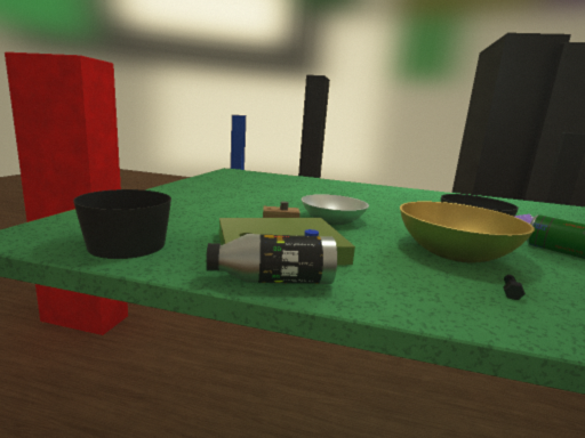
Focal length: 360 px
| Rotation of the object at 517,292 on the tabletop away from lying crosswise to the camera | 67° |
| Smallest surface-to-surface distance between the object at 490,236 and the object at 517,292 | 1.4 in |
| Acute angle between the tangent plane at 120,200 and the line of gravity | 8° |
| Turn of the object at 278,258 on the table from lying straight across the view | 6° |
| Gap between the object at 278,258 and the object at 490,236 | 5.8 in |
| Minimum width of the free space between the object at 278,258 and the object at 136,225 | 3.5 in |
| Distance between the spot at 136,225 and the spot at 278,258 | 7.1 in |
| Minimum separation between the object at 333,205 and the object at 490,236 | 2.7 in |
